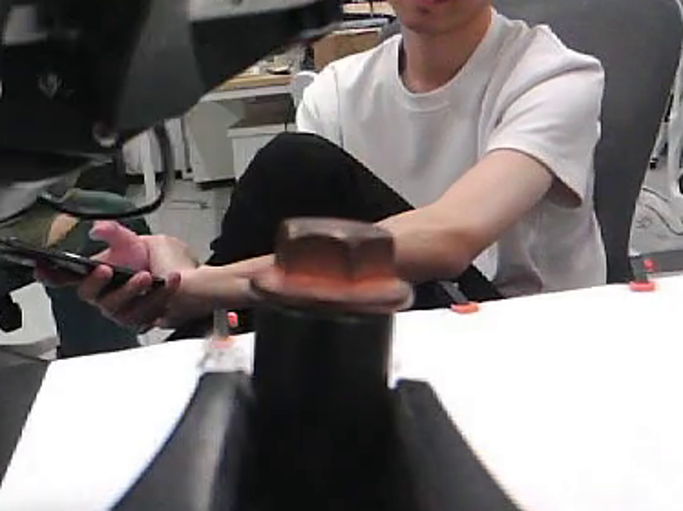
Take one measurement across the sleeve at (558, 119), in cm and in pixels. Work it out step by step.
True size ≈ 10.2 cm
Edges: (502, 98), (598, 135)
Apparent size = sqrt((598 - 502)^2 + (135 - 98)^2) = 103 px
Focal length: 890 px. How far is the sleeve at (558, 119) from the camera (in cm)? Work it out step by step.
Depth = focal length * true size / apparent size = 890 * 10.2 / 103 = 88.1 cm
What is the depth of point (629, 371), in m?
0.584
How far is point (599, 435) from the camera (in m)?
0.508
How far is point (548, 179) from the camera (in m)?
0.874
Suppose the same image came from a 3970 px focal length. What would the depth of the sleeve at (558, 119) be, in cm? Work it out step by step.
Depth = focal length * true size / apparent size = 3970 * 10.2 / 103 = 393.1 cm
